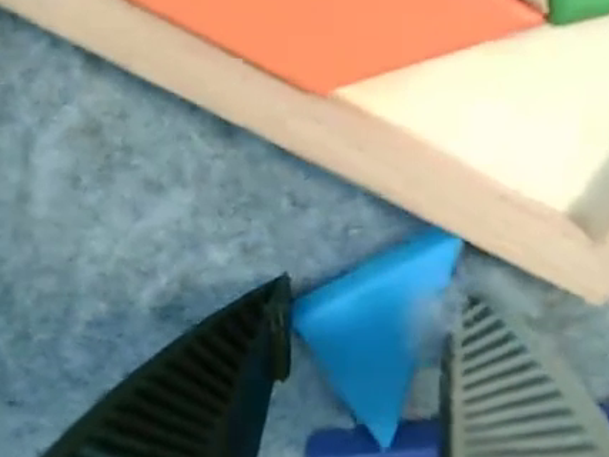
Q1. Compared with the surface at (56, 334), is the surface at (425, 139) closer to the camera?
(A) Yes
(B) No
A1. A

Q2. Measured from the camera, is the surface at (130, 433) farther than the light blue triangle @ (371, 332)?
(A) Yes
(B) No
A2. B

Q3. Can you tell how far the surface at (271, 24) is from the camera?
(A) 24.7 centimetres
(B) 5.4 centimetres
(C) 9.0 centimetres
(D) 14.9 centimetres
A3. C

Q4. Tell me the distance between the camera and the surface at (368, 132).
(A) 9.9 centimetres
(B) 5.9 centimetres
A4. A

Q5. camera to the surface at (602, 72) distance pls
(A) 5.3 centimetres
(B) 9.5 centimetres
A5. B

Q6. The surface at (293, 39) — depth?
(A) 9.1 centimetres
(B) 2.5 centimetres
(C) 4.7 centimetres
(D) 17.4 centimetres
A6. A

